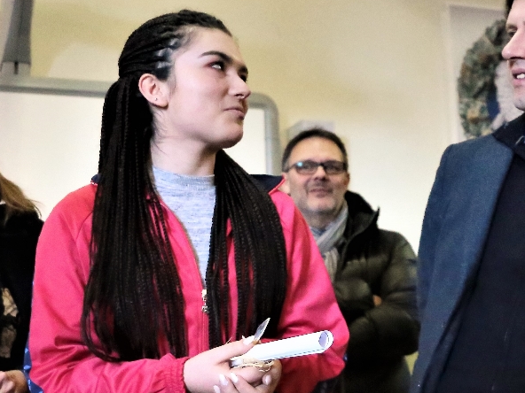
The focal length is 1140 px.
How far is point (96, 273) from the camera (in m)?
1.773
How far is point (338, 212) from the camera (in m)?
3.050
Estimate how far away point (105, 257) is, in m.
1.778
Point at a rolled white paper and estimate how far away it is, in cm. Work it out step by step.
Location: (286, 349)
Opposite edges: (229, 361), (331, 338)
Size in pixels = √((331 − 229)² + (361 − 338)²) = 105 px
True size ≈ 14.3 cm
Distance = focal length × true size / size in pixels = 1140 × 14.3 / 105 = 155.3 cm
